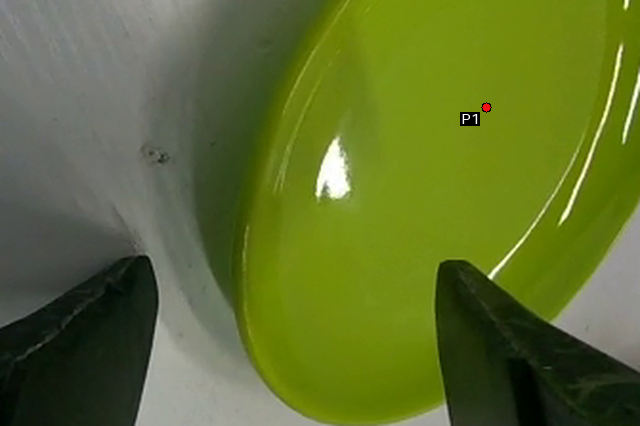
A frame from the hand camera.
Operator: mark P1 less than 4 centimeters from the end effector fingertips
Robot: no
